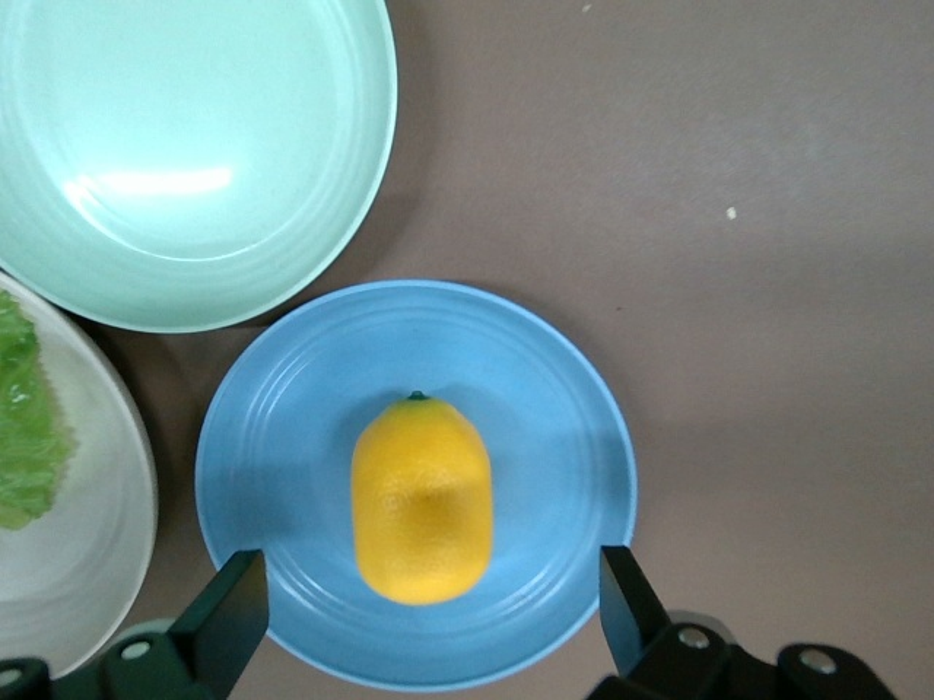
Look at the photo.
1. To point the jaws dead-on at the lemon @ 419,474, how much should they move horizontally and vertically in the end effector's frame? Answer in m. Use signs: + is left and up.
[0.008, 0.009]
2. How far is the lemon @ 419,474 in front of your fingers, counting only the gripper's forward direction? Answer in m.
0.048
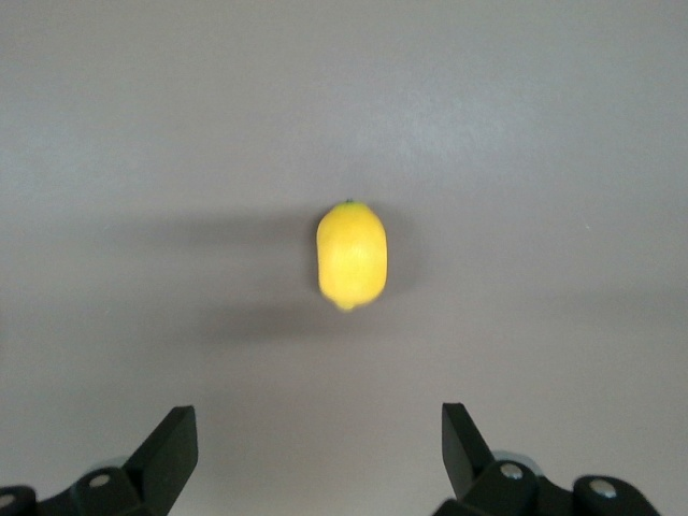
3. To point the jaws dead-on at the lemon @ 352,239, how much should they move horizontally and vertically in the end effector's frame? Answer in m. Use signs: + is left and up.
[-0.016, 0.057]
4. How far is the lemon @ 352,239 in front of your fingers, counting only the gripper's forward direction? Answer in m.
0.162
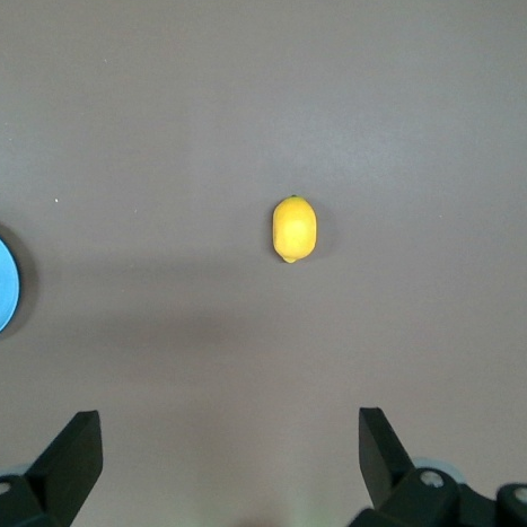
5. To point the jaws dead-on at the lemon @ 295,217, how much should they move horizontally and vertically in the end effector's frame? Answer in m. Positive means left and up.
[-0.062, 0.065]
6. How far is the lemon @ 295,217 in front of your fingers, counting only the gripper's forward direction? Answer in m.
0.425
